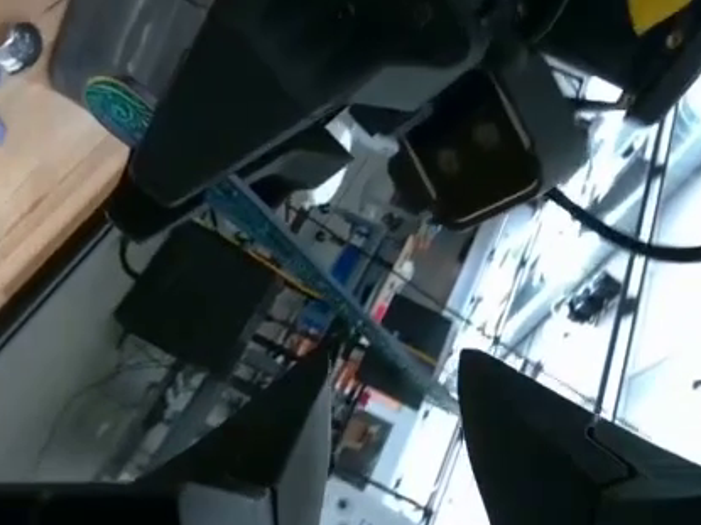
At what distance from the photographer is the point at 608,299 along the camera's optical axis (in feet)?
12.729

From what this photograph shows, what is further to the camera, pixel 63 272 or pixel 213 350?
pixel 213 350

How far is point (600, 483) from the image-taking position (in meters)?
0.060

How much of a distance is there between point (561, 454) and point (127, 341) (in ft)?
9.338

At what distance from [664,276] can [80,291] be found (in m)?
3.096

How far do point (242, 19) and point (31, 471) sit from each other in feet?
9.317

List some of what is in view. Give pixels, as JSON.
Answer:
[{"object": "slim handle", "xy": [304, 281]}]

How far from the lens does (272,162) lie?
0.148 m

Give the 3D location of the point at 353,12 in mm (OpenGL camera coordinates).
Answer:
(1, 59, -131)

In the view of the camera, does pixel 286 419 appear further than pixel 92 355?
No

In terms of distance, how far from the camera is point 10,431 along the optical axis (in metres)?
2.086

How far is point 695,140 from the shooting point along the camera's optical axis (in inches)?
146.22

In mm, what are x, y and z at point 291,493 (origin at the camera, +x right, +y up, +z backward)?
(-7, -27, -63)

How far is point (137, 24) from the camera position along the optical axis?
15.04 inches

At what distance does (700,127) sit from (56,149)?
14.140 feet

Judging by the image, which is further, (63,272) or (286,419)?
(63,272)

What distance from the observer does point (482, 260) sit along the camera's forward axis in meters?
4.256

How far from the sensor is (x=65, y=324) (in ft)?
6.891
